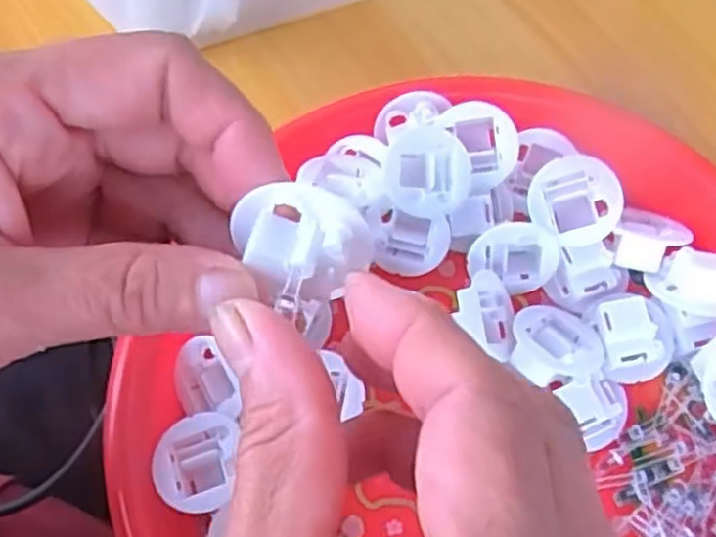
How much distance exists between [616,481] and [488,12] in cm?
21.1

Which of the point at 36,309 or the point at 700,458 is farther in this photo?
the point at 700,458

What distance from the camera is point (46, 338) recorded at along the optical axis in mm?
166

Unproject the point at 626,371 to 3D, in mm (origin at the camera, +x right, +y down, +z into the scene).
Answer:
(97, 37, 278)

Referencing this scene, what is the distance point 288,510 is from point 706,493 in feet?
0.61

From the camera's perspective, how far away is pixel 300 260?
0.17 meters

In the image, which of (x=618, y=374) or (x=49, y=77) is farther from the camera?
(x=618, y=374)

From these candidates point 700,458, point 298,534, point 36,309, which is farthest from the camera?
point 700,458

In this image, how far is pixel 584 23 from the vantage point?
36.1cm

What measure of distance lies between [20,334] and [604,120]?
22.7 cm

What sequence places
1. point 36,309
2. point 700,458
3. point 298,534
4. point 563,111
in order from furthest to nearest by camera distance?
1. point 563,111
2. point 700,458
3. point 36,309
4. point 298,534

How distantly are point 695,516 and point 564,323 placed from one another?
0.08m

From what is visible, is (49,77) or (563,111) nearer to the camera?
(49,77)

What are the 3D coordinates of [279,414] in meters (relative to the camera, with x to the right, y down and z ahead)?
(-0.014, 0.027, 0.144)

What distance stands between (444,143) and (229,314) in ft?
0.52

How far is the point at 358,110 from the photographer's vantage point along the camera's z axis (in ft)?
1.00

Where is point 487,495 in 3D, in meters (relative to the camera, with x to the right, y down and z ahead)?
(0.019, 0.034, 0.116)

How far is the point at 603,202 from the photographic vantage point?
0.935 feet

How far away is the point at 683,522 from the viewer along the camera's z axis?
0.26m

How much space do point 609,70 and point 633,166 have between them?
0.08 metres

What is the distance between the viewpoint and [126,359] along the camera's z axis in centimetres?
28.1

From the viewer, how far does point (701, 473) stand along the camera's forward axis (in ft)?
0.87

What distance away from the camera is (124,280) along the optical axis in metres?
0.17
